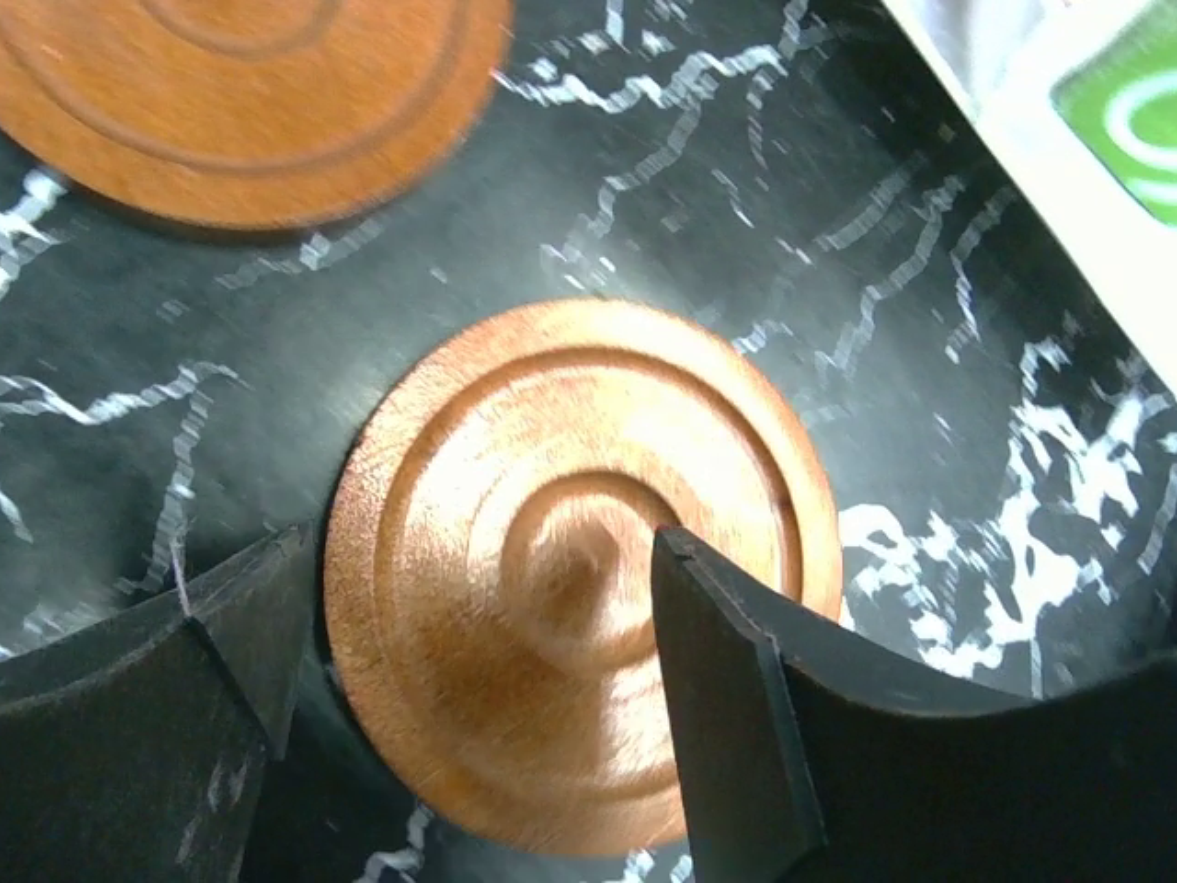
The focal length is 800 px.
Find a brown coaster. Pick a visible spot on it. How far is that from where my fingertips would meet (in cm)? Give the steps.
Where the fingertips would meet: at (479, 544), depth ≈ 14.9 cm
Brown coaster: at (582, 427), depth ≈ 16.3 cm
Ahead = object depth - fingertip depth = 16.3 - 14.9 = 1.4 cm
Right of the fingertips ≈ 2.0 cm
Down from the fingertips ≈ -2.2 cm
Straight-line distance = √(ahead² + right² + down²) = √(1.4² + 2.0² + (-2.2)²) = 3.3 cm
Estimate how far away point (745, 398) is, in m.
0.170
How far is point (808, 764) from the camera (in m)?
0.071
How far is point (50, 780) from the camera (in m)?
0.064
